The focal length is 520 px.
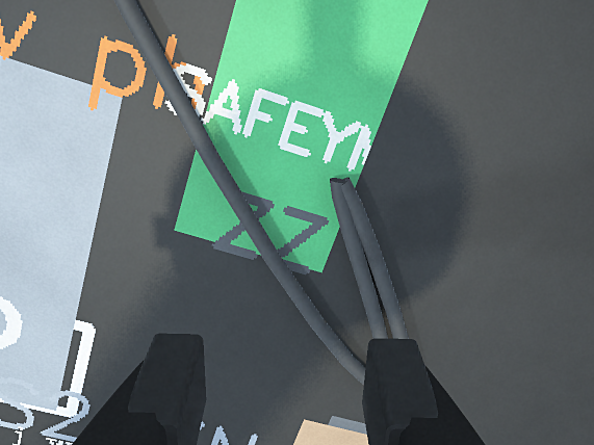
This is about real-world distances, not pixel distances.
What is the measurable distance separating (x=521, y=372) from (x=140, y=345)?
0.428 ft

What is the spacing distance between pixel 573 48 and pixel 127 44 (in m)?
0.120

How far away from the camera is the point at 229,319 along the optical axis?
0.170 metres

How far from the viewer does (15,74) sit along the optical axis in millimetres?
141

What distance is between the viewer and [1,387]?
177 mm

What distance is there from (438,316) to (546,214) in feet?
0.153

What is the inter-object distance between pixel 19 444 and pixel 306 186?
0.139 m

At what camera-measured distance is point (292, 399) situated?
0.600 feet

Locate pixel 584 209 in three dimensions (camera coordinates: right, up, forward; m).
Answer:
(0.088, 0.004, 0.160)

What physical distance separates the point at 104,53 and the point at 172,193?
0.042 meters

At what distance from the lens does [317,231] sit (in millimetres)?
160

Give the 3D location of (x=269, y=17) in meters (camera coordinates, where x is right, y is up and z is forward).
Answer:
(-0.007, 0.054, 0.137)

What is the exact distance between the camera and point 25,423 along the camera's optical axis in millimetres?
183

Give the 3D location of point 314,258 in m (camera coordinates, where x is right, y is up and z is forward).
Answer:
(0.005, -0.011, 0.163)

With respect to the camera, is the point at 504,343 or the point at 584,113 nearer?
the point at 584,113

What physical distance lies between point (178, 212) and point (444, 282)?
0.086 metres

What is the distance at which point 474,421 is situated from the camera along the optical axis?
0.620 feet

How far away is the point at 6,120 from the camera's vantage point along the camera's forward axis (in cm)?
14.5

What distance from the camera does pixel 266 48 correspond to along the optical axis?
0.140 meters
